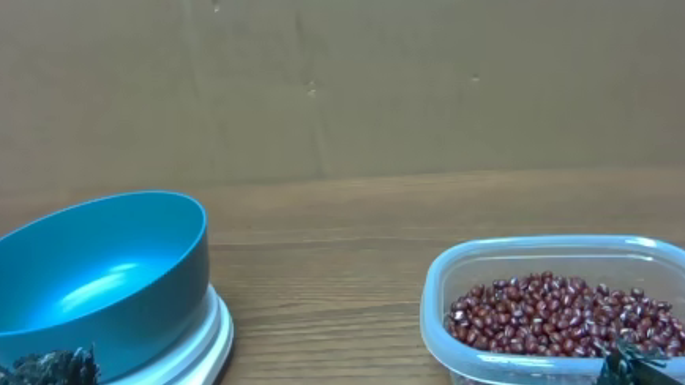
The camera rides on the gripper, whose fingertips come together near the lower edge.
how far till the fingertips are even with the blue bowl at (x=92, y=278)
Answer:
26.9 centimetres.
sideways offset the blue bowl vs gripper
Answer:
Left by 20.8 centimetres.
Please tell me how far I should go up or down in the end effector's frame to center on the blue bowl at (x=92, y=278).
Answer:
Down by 16.3 centimetres.
